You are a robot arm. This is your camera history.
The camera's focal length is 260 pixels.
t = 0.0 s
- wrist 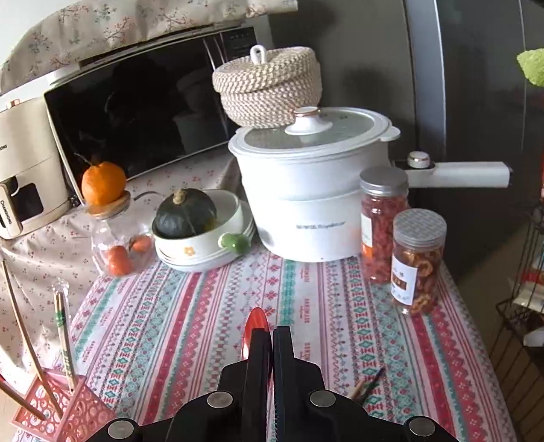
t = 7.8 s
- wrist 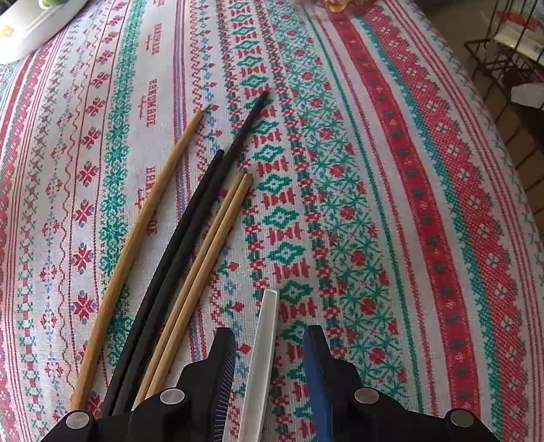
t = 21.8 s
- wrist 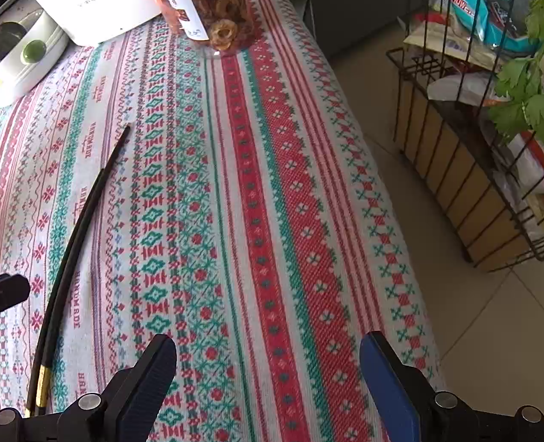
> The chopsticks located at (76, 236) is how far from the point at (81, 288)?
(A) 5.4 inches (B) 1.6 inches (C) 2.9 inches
(B) 1.6 inches
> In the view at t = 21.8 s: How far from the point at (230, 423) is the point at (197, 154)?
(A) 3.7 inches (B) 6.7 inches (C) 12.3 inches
(B) 6.7 inches
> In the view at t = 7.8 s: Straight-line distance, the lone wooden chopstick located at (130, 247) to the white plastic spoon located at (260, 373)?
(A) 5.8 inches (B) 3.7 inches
(B) 3.7 inches
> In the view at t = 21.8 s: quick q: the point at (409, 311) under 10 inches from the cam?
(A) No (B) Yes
(B) Yes
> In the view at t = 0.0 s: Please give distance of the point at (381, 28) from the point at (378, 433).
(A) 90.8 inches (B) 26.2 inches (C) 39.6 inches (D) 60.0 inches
(B) 26.2 inches
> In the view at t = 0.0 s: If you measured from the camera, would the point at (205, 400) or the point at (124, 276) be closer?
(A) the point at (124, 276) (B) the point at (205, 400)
(B) the point at (205, 400)
